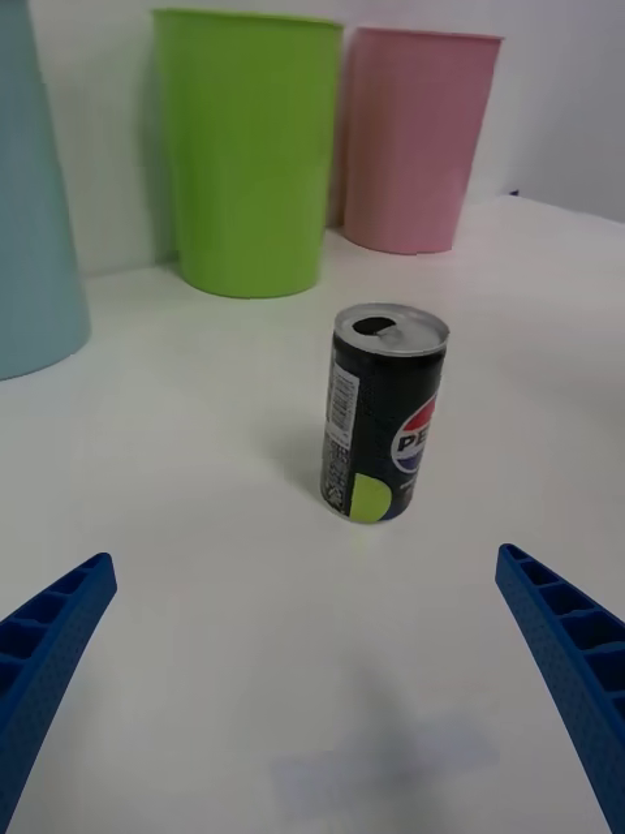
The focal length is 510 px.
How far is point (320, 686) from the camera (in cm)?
19.7
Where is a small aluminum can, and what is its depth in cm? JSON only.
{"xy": [383, 412], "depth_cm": 22.9}
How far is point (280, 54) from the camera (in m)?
0.383
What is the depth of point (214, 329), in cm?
44.6
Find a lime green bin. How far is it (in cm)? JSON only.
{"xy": [245, 151], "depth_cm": 42.1}
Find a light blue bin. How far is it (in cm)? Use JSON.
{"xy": [33, 220], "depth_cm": 33.2}
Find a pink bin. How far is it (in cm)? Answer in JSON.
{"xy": [414, 141], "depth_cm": 55.9}
